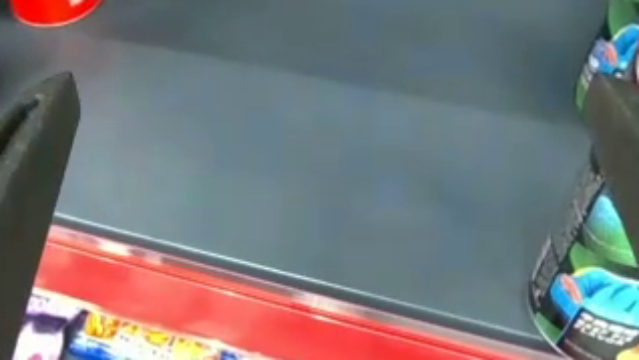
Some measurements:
How far would I have to move to get from the surface at 356,15 to the surface at 601,97 in a straight line?
A: 0.337m
B: 0.679m
A
I need the depth offset of the surface at 332,198 relative to the surface at 601,97, please.
A: 0.152m
B: 0.228m
C: 0.101m
D: 0.067m
B
Camera distance of the surface at 352,43?
A: 0.714m
B: 0.430m
C: 1.186m
B
Is it the surface at 627,330 or the surface at 290,250 that's farther from the camera?
A: the surface at 627,330
B: the surface at 290,250
B
Next: the surface at 625,11 or the surface at 356,15, which is closer to the camera?
A: the surface at 625,11
B: the surface at 356,15
A
How far apart are the surface at 290,250 and the surface at 332,198 in real space, point to point?
A: 0.024m
B: 0.039m
C: 0.064m
D: 0.105m
B
Judging from the image, how far is the surface at 627,330 from the surface at 352,43?
A: 0.168m
B: 0.240m
B
